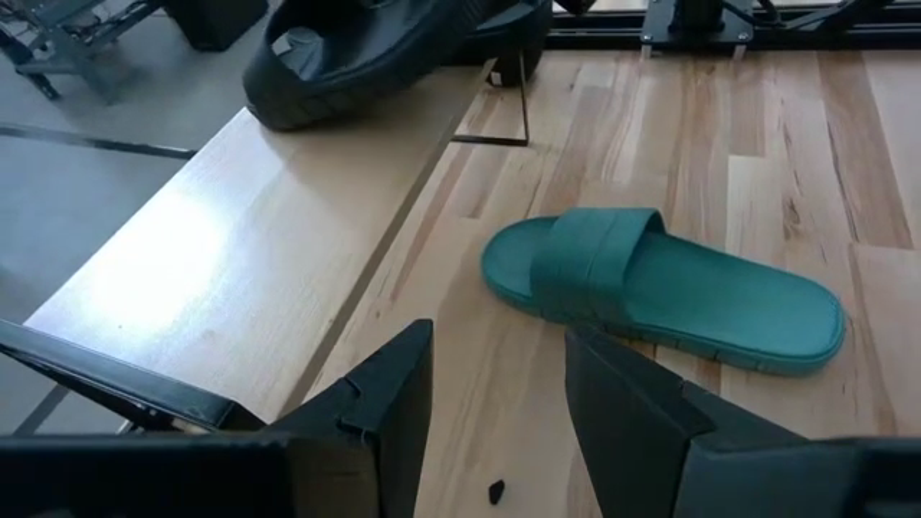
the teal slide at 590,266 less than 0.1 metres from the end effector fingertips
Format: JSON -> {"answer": false}
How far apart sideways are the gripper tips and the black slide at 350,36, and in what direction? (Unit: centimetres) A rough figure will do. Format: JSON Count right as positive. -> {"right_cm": -9}
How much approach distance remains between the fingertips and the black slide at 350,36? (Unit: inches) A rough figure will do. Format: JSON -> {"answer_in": 11}
